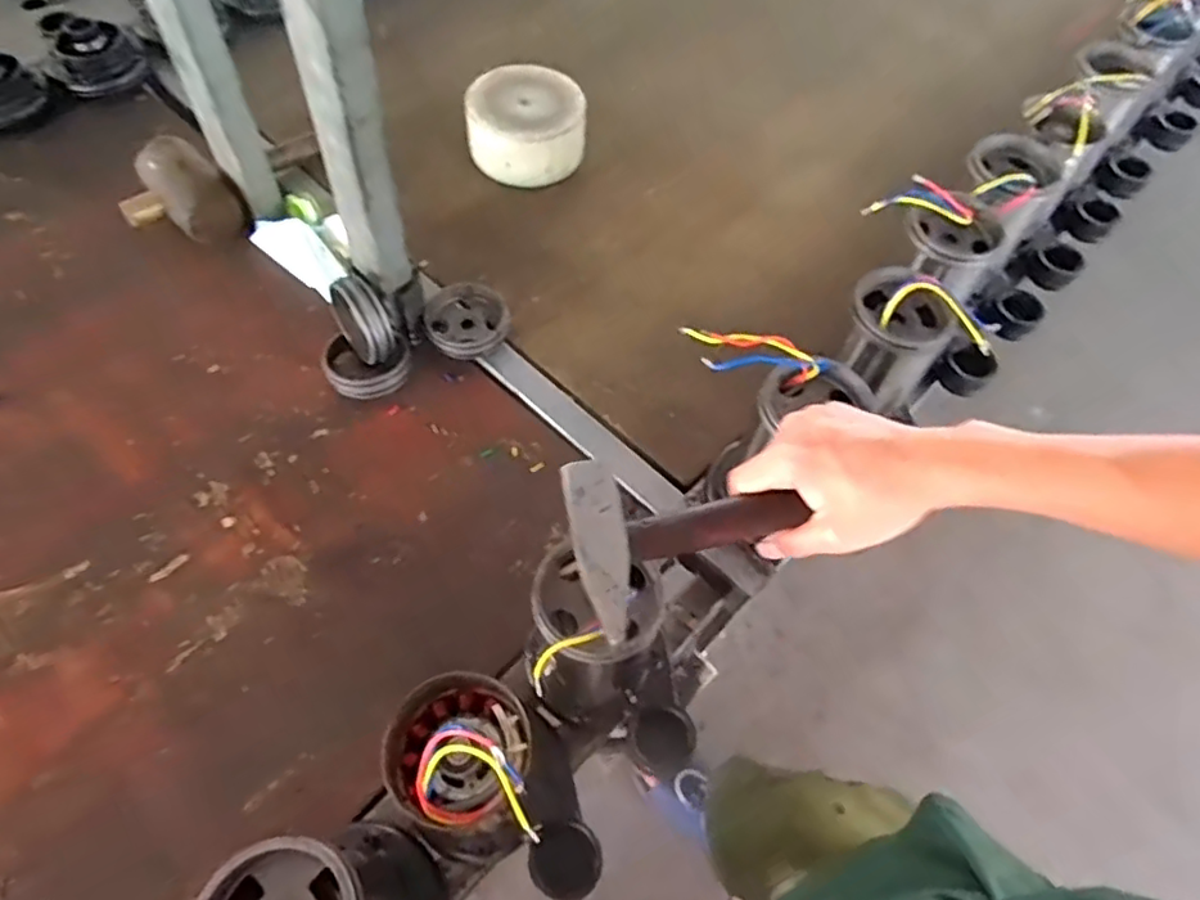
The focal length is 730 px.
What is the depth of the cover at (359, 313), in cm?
74.7
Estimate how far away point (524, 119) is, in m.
0.895
